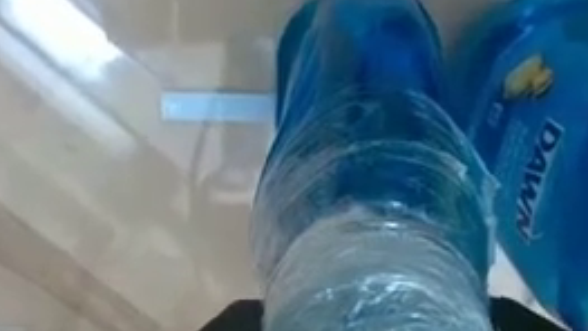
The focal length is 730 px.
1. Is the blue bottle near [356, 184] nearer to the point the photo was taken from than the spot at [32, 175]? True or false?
true
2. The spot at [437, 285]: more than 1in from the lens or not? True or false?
true
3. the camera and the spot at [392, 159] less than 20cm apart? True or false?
true
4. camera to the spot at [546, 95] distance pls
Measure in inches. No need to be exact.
About 7in from the camera.
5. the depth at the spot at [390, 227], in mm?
The camera is 97mm from the spot at [390, 227].
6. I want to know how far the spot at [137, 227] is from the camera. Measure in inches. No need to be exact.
10in, roughly.
